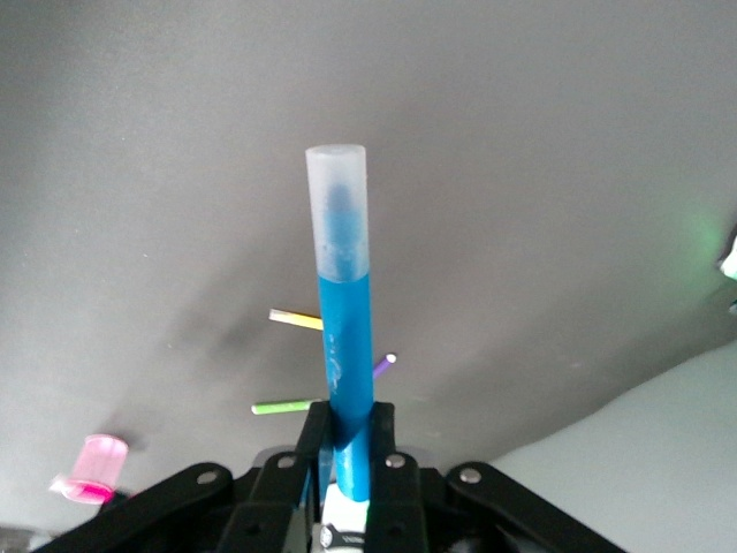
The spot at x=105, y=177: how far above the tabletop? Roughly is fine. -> Approx. 0 centimetres.
